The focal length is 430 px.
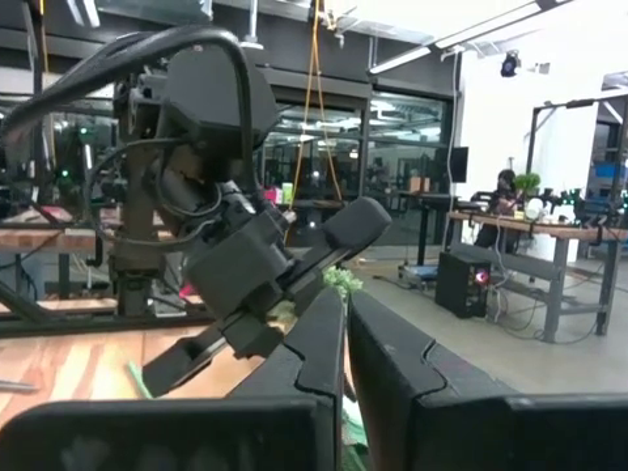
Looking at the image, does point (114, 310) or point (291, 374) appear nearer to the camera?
point (291, 374)

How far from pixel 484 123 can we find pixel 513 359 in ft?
10.987

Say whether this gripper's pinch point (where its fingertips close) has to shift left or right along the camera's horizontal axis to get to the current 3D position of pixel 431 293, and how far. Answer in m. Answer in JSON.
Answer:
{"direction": "right", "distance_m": 1.130}

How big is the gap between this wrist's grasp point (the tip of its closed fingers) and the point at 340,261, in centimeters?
19.6

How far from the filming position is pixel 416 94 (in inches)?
211.22

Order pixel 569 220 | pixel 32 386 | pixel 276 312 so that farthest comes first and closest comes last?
pixel 569 220
pixel 32 386
pixel 276 312

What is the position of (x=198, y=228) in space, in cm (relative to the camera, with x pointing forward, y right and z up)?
(27.7, -7.5, 0.5)

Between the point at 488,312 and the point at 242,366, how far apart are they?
10.745 ft

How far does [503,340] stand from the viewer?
9.888 ft

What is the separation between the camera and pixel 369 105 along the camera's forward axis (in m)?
5.220

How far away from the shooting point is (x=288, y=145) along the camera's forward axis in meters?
5.006

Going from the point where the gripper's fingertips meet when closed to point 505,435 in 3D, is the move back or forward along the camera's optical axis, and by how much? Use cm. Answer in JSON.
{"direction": "back", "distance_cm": 7.0}

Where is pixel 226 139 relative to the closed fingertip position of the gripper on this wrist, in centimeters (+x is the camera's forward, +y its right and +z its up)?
(12.4, -5.8, 7.0)

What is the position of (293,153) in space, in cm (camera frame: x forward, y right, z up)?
(502.2, -23.8, 96.6)

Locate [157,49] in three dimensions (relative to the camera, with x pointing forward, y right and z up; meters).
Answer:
(0.178, -0.066, 0.079)

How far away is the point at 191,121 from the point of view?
0.721ft

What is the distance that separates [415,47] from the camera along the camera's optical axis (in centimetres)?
527.2

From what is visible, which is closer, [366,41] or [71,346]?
[71,346]

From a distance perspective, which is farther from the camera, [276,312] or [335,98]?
[335,98]

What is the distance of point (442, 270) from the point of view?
3660 mm

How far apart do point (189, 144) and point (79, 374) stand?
447mm

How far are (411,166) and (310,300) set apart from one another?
17.461ft

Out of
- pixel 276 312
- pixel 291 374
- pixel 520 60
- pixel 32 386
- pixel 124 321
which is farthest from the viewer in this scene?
pixel 520 60

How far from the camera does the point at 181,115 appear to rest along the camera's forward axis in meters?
0.221

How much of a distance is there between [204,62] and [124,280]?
559 mm

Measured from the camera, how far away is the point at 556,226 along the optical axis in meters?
2.984

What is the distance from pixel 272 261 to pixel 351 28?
5375mm
